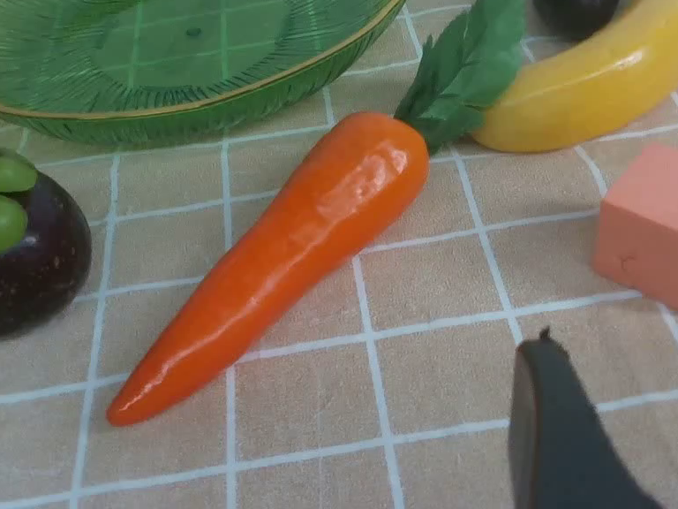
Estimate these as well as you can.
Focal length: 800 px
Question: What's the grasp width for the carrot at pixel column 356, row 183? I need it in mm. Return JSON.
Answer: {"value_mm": 37}

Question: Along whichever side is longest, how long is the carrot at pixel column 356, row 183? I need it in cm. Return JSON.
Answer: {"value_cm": 20.4}

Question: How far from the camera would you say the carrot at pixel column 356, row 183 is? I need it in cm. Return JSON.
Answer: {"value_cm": 28.5}

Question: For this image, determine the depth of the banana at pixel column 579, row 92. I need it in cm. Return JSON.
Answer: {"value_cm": 30.8}

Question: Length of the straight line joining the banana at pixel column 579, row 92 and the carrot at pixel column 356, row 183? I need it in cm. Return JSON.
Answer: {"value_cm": 9.7}

